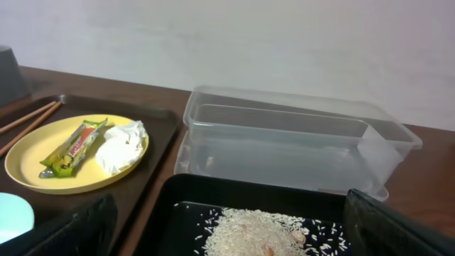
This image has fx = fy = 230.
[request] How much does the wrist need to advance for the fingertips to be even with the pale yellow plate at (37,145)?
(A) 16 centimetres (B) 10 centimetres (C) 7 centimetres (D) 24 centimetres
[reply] D
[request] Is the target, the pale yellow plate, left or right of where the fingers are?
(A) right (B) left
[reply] B
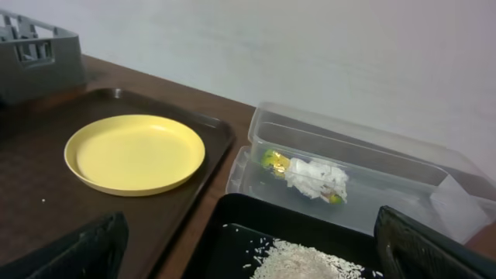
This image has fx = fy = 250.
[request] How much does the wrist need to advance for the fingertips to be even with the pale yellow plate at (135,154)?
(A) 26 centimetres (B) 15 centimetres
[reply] A
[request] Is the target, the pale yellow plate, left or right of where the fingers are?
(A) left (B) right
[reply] A
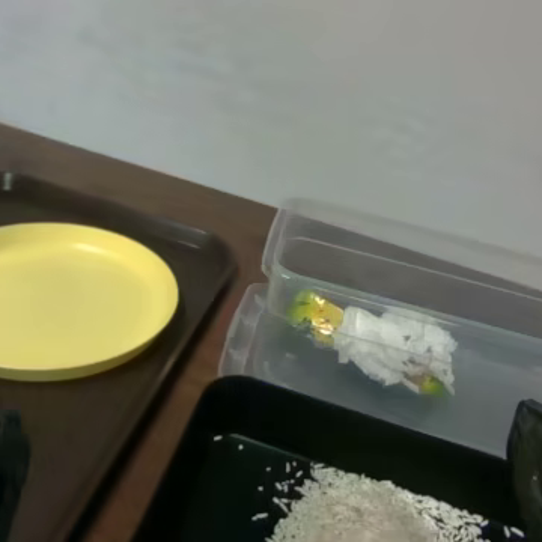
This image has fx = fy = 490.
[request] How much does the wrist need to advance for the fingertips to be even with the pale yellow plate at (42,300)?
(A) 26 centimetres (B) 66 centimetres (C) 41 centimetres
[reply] A
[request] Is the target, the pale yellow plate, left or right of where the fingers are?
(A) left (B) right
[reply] A
